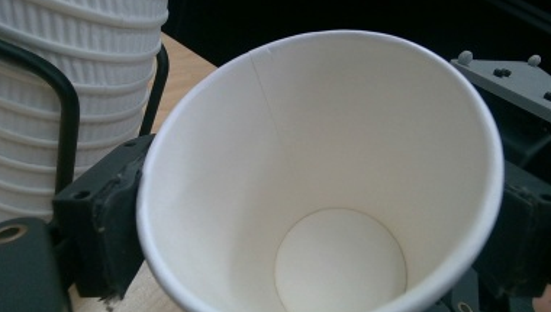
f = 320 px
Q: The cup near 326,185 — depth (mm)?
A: Looks like 121 millimeters.
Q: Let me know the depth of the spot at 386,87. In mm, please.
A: Approximately 89 millimeters.
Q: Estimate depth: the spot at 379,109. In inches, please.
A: 3.7 inches.
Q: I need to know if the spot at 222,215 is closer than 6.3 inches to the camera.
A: Yes.
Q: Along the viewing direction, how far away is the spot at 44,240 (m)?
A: About 0.061 meters from the camera.
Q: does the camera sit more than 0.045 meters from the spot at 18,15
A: Yes.
